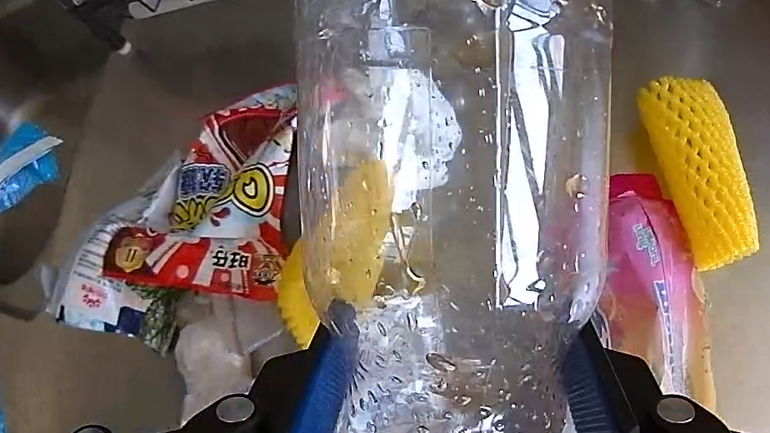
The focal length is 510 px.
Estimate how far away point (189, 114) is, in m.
0.312
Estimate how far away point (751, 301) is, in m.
0.214
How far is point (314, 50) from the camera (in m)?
0.100
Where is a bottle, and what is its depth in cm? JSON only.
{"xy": [452, 17], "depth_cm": 9.1}
